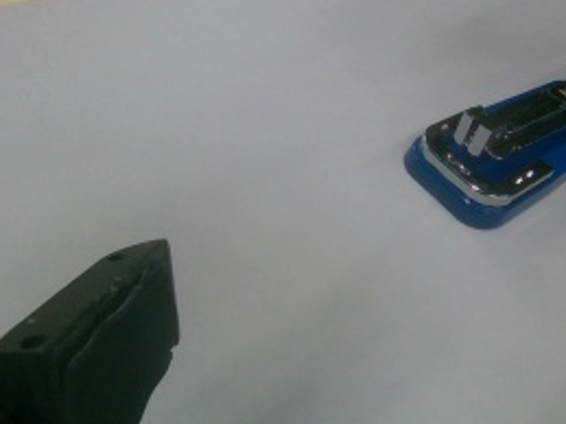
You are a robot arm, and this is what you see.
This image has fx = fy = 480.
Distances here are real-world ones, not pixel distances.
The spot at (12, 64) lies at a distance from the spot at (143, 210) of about 120 millimetres.
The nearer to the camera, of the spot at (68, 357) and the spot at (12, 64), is the spot at (68, 357).
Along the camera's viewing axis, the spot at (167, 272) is 89 millimetres out.
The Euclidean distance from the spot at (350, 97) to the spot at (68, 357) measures 222 millimetres.
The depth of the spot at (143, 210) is 201 millimetres.
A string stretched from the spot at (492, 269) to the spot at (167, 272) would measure 150 millimetres.
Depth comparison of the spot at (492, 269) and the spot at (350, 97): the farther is the spot at (350, 97).
